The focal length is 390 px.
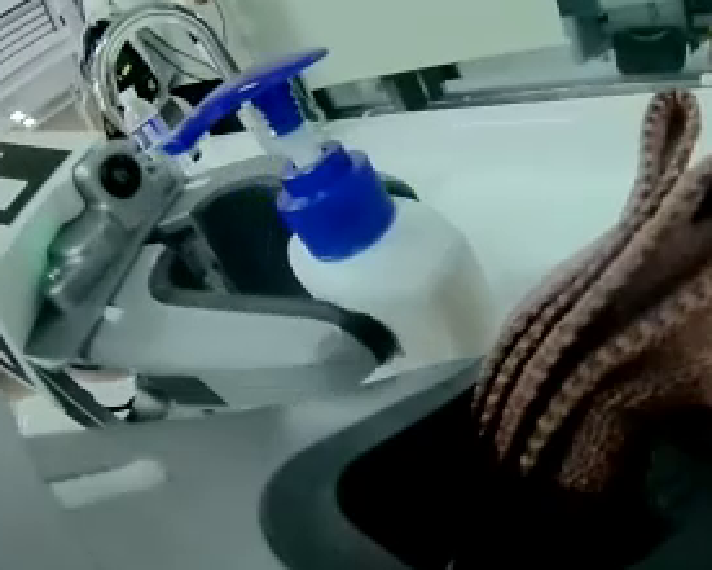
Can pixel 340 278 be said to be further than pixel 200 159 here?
No

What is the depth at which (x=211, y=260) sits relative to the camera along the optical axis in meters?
0.176

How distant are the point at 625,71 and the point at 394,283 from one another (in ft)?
4.471

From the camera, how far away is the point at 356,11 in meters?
1.175

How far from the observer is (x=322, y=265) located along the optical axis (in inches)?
4.99

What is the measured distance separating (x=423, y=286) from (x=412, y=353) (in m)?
0.023

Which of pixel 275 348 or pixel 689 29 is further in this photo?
pixel 689 29

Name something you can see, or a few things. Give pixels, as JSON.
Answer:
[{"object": "bunched reddish-brown cloth", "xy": [656, 309]}]

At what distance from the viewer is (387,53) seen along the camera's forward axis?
1.216 metres

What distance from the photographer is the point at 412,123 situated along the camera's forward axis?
1.241ft

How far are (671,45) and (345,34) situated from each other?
1.159 m

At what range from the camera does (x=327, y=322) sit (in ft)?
0.375

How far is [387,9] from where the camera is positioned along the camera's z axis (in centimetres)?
107.1

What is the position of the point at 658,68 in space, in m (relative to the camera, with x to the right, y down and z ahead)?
(0.912, -0.662, 0.836)

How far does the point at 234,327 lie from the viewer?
0.122 m

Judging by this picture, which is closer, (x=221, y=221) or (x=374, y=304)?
(x=374, y=304)

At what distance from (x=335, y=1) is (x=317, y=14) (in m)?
0.136

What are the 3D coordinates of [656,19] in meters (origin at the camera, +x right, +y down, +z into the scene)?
(1.308, -1.213, 1.145)
